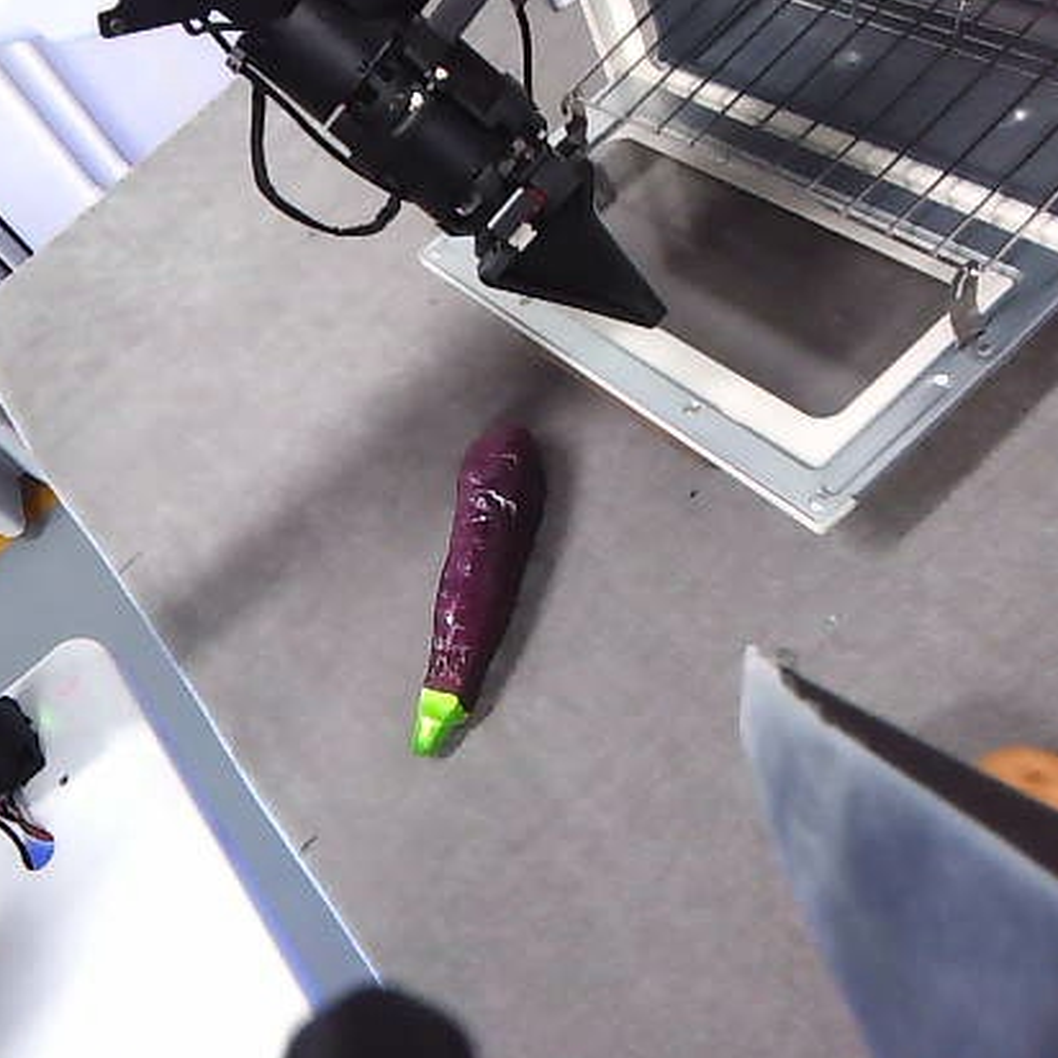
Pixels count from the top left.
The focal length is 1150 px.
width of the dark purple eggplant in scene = 1.6 inches.
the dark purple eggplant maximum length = 6.4 inches.
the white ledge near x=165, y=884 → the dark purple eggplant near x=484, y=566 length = 8.7 inches.
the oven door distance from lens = 20.6 inches.
